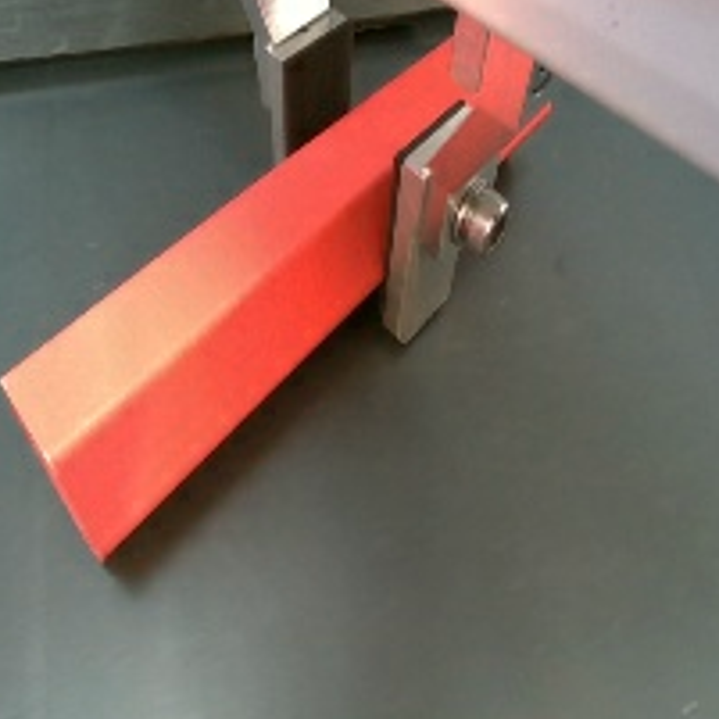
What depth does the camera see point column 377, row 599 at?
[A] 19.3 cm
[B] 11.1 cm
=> B
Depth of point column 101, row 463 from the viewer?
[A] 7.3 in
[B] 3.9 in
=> B
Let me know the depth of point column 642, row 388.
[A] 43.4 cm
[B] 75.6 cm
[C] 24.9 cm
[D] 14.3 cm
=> D
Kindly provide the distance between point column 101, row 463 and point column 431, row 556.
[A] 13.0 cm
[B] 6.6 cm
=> B
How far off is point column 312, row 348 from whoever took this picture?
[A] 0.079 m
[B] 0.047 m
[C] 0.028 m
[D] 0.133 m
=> D
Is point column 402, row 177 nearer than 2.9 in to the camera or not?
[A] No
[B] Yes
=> A
